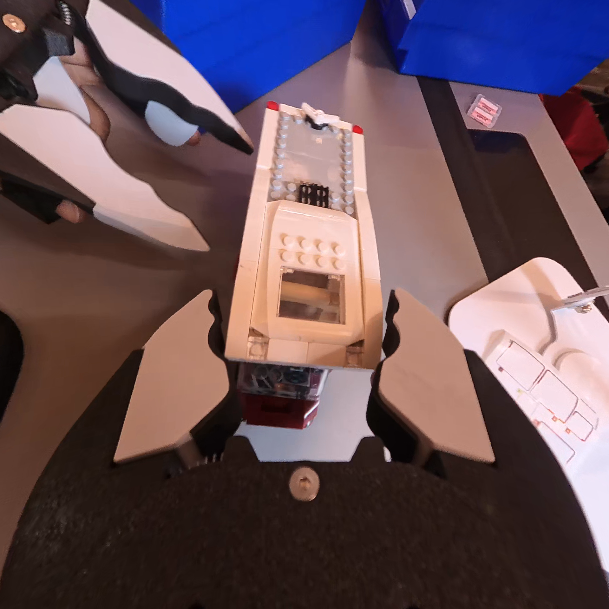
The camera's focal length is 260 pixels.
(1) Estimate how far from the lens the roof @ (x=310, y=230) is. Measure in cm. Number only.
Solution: 12.1
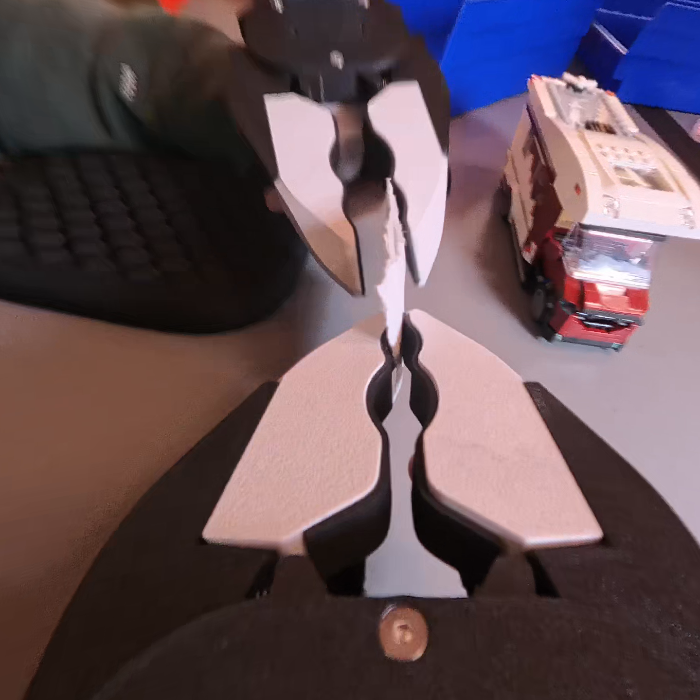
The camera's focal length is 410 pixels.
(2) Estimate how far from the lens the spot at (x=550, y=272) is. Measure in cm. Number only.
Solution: 22.9
